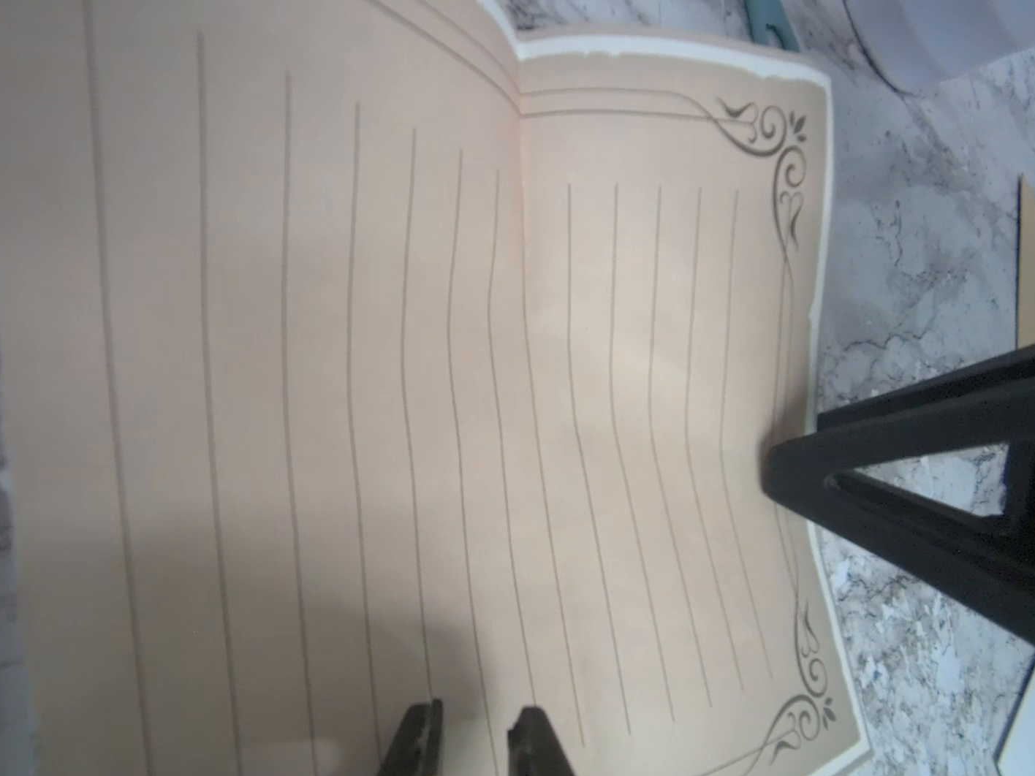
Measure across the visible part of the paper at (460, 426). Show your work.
Real span ~ 18.9 cm
Edge pixels: (10, 452), (807, 407)
Apparent span = sqrt((807 - 10)**2 + (452 - 407)**2) = 798 px
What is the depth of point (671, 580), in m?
0.129
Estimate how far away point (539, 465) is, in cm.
11.6
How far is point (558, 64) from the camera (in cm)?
11.9
